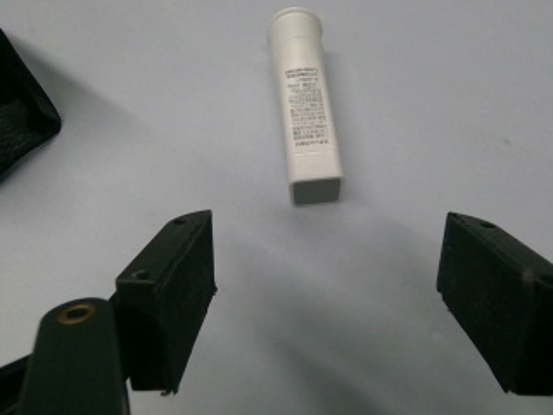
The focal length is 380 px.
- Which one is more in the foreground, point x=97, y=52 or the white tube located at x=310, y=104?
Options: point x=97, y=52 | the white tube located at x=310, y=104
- the white tube located at x=310, y=104
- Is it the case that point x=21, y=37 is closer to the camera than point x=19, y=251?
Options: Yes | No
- No
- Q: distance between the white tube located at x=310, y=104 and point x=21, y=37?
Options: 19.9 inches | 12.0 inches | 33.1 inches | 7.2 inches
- 7.2 inches
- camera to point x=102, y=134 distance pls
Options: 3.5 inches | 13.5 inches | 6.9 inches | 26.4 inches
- 6.9 inches
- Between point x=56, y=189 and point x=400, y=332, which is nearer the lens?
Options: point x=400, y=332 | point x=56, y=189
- point x=400, y=332
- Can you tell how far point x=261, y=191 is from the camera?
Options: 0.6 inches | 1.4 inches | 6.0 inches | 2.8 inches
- 6.0 inches
